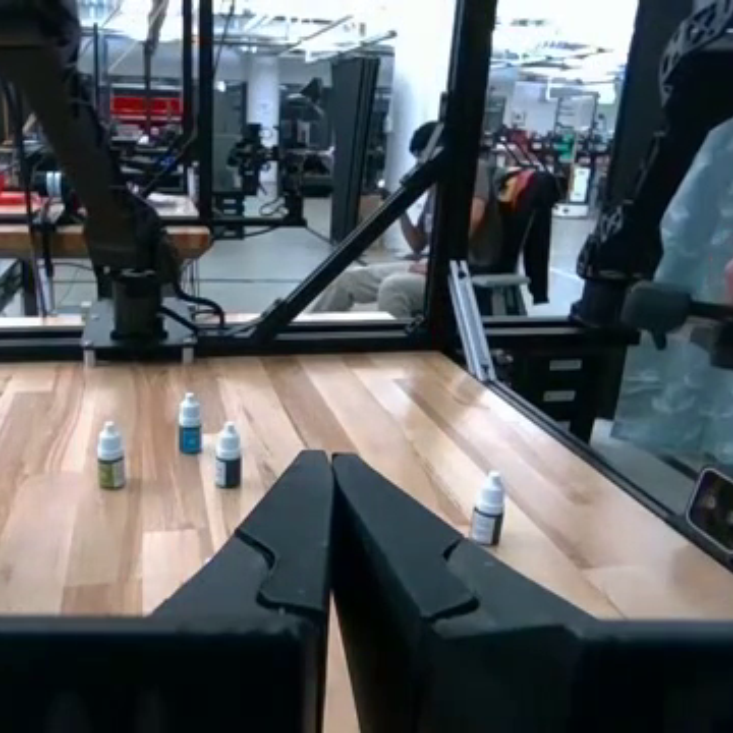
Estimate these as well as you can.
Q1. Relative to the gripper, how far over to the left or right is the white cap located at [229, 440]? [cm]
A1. Roughly 4.8 cm left.

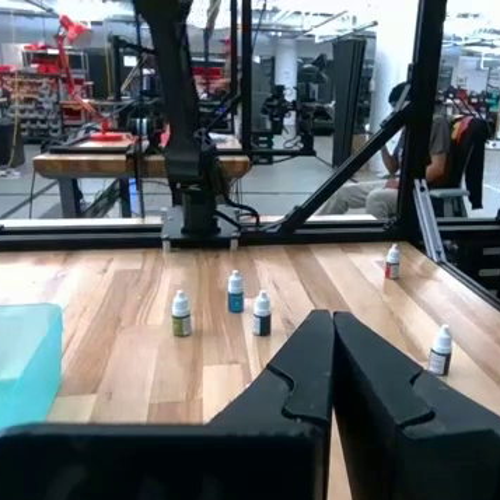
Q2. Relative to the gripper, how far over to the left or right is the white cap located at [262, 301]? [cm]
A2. Roughly 4.8 cm left.

